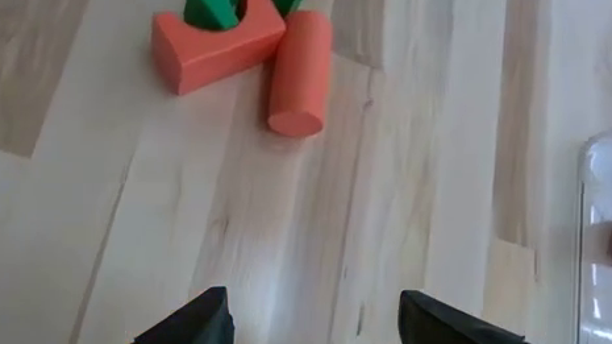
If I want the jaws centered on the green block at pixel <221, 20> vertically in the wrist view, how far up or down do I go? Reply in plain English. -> To bring the jaws onto the green block at pixel <221, 20> vertically in the wrist view, the gripper should travel 81 mm up.
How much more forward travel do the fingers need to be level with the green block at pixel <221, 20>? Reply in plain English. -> The axial distance from the jaws to the green block at pixel <221, 20> is 136 mm.
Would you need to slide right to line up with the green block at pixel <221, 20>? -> No.
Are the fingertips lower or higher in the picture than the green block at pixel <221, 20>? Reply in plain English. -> The fingertips are lower in the picture.
